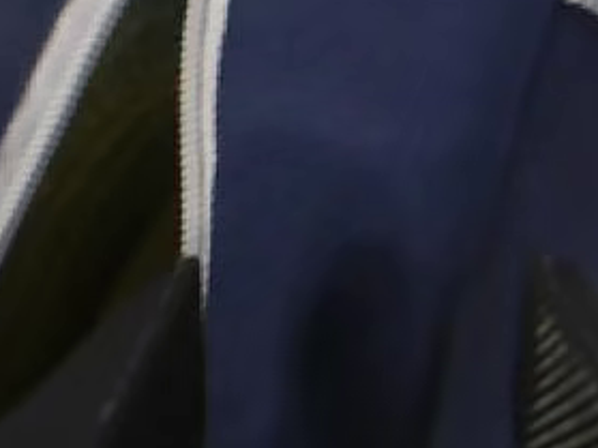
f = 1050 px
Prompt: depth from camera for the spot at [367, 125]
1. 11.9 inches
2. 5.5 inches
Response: 2. 5.5 inches

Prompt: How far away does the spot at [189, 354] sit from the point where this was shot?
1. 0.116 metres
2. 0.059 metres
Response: 1. 0.116 metres

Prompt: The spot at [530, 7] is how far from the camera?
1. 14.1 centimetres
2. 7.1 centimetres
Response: 1. 14.1 centimetres

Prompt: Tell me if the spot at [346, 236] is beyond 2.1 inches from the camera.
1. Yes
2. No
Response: 1. Yes

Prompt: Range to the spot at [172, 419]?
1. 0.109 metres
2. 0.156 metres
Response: 1. 0.109 metres

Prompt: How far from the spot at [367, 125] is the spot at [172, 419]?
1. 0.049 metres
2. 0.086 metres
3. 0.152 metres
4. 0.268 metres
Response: 1. 0.049 metres

